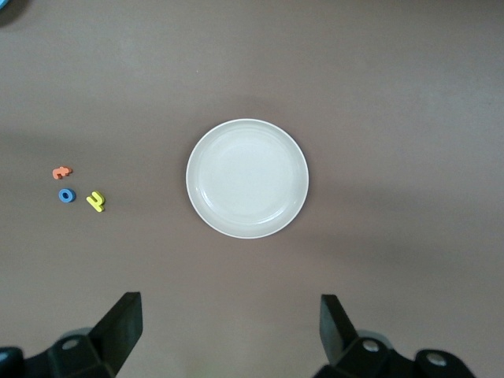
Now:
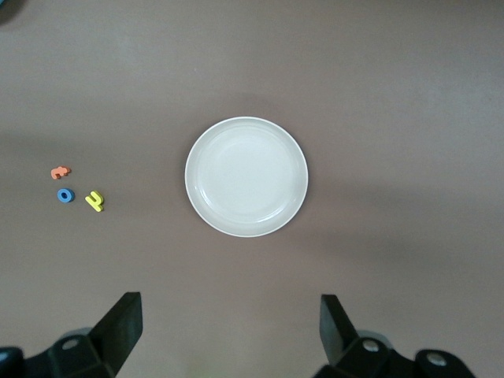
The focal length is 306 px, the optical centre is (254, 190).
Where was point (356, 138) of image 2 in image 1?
[356, 141]
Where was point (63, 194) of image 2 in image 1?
[64, 194]
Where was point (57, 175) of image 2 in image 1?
[58, 175]
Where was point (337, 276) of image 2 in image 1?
[337, 278]
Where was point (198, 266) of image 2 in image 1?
[198, 267]
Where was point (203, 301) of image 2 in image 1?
[203, 302]
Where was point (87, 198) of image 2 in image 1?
[88, 198]
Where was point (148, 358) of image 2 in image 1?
[147, 359]
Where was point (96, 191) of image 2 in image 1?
[97, 192]
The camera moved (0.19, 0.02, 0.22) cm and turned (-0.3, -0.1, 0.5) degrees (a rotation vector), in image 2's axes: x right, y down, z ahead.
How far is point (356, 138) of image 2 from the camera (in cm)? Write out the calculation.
Same point in image 1: (356, 141)
Lens distortion: small
With the camera's turn undone = (356, 141) rotated by (0.3, 0.1, -0.5) degrees = (356, 138)
Disparity in x = 356 - 356 = 0 px, too small to triangulate
Depth by eye: about 49.1 cm
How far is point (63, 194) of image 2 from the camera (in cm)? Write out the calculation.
Same point in image 1: (64, 194)
Lens distortion: small
With the camera's turn undone = (64, 194) rotated by (0.3, 0.1, -0.5) degrees = (65, 194)
Disparity in x = 65 - 63 = 2 px, too small to triangulate
Depth by eye: about 53.5 cm
